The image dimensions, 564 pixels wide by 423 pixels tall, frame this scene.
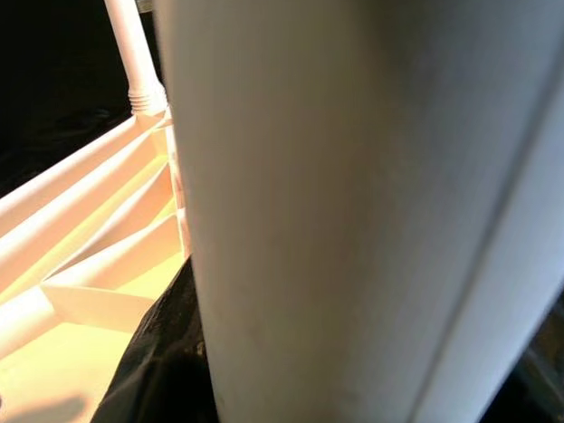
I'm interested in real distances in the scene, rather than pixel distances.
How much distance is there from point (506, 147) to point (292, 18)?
2.9 centimetres

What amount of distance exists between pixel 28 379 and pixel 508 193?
0.242m

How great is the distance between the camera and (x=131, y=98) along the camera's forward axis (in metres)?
0.452

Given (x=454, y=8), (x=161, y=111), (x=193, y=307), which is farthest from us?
(x=161, y=111)

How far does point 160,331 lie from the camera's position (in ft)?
0.208

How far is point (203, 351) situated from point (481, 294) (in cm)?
4.4

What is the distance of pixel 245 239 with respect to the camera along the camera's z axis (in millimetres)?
52

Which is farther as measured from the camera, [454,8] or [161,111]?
[161,111]

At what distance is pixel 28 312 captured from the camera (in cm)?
22.9

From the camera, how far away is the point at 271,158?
1.80 inches

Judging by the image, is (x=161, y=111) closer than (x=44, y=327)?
No

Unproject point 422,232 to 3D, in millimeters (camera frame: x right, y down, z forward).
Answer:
(18, 3, 46)

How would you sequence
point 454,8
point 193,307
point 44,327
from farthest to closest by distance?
point 44,327, point 193,307, point 454,8

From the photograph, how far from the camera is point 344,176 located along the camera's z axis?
0.044 meters

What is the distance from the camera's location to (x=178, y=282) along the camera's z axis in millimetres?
72

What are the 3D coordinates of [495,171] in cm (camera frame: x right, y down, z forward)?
(2.6, -0.5, 4.3)

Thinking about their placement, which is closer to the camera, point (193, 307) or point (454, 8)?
point (454, 8)

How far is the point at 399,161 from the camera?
0.140 feet

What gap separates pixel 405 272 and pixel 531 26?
31 mm

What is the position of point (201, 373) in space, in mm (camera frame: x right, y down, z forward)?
(-14, 28, 62)

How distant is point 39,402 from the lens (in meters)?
0.185

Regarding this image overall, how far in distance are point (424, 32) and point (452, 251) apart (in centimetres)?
2.7
